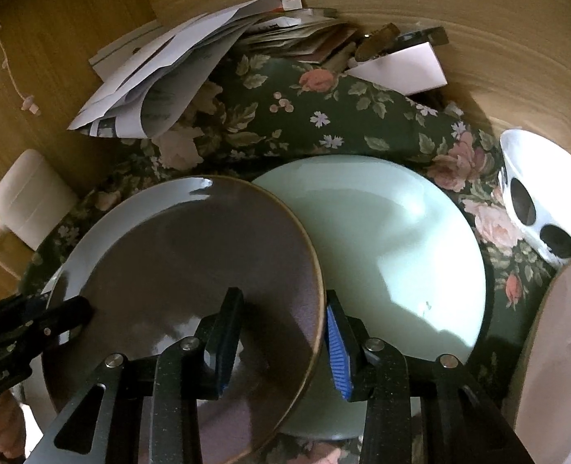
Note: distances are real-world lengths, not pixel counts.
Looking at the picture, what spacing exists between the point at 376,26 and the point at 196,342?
0.269m

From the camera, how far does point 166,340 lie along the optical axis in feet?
0.415

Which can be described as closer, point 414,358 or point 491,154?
point 414,358

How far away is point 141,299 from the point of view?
0.148m

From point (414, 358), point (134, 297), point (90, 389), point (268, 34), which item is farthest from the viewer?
point (134, 297)

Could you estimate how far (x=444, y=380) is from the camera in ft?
0.181

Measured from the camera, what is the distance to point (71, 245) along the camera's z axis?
0.186 meters

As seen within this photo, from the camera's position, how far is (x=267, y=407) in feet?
0.265

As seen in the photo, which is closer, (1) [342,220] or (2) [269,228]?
(2) [269,228]

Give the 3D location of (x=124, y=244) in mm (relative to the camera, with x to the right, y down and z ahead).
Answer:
(-129, 9, 176)

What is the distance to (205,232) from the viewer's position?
163 millimetres

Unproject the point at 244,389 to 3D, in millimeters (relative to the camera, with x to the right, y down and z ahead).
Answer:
(-17, 66, 91)

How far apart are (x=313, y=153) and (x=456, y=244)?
11.5 cm

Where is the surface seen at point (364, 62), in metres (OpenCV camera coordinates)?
(0.055, -0.117, 0.141)

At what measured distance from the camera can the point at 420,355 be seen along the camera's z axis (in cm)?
10.7

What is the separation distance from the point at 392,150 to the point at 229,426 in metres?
0.181

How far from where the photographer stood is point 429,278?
13.1 cm

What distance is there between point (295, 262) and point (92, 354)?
153 mm

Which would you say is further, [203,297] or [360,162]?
[360,162]

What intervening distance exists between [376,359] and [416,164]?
0.504 feet

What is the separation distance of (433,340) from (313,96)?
6.05 inches

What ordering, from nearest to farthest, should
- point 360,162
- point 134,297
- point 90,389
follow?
1. point 90,389
2. point 134,297
3. point 360,162

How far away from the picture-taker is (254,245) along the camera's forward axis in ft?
0.465
